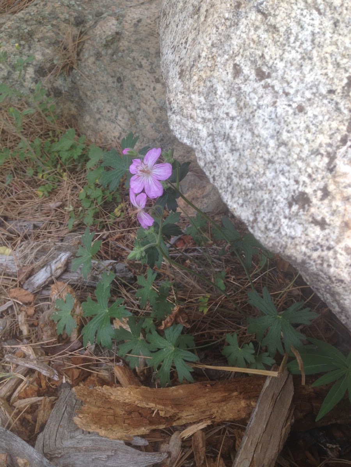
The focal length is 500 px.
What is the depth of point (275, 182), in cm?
28.0
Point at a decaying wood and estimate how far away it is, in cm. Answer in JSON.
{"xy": [163, 406], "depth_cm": 33.6}
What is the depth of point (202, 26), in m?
0.321
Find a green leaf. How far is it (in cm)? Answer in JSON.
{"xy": [102, 313], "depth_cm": 34.8}
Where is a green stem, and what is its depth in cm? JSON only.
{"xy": [217, 228], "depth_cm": 37.0}
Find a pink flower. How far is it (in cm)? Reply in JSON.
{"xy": [149, 174], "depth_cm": 33.2}
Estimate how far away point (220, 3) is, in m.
0.312
